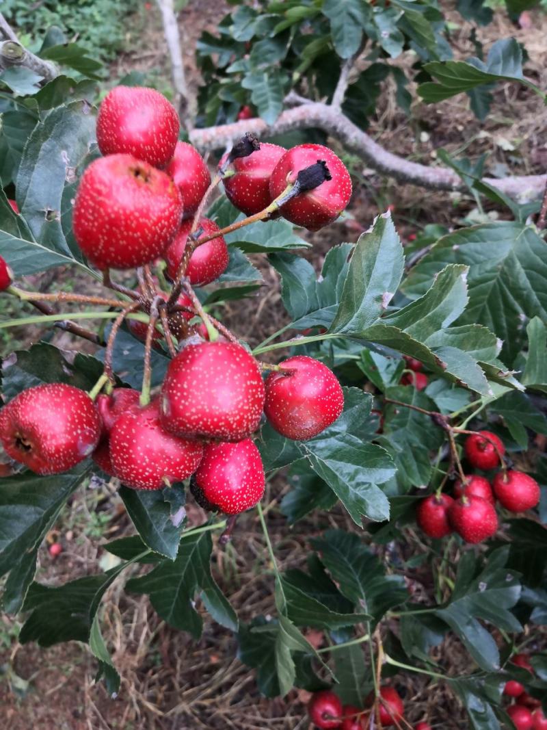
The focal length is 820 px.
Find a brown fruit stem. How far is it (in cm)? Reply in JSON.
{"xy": [113, 337], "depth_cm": 20.2}
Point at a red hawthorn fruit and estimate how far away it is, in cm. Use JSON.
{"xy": [126, 211], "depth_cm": 17.8}
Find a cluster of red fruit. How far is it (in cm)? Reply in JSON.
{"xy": [478, 494], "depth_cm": 31.8}
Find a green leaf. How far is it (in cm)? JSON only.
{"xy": [54, 173], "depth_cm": 23.7}
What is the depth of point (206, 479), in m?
0.212
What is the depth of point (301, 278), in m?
0.255
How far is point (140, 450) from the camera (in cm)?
19.5
